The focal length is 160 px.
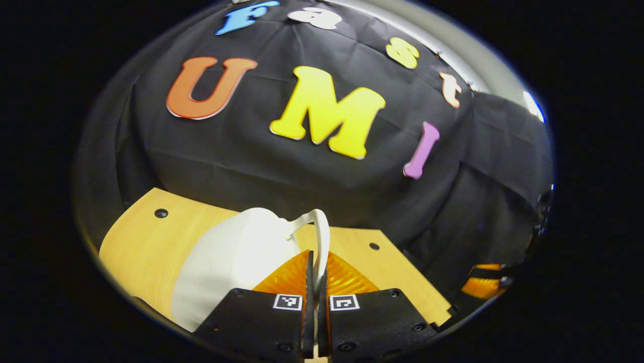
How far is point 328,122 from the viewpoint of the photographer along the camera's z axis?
1.513ft

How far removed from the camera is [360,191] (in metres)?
0.583

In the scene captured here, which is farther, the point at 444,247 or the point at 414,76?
the point at 444,247

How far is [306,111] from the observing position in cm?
43.4

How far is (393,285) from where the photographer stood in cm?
38.9

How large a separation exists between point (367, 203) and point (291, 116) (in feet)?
1.511

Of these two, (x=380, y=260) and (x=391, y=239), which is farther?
(x=391, y=239)

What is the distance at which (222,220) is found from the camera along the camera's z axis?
0.441 meters

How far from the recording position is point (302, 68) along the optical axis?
37.6cm

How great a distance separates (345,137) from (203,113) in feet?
1.577

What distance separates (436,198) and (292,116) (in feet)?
2.801

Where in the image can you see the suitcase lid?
(236, 257)

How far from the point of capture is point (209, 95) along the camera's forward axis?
33.5cm

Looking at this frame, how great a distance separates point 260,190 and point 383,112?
523 mm

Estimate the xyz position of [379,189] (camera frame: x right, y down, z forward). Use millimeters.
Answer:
(228, 30, 604)

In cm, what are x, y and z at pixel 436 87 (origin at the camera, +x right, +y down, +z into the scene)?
(55.3, -52.0, 47.8)

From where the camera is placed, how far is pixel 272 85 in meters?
0.383

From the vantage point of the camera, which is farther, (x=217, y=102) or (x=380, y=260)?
(x=380, y=260)
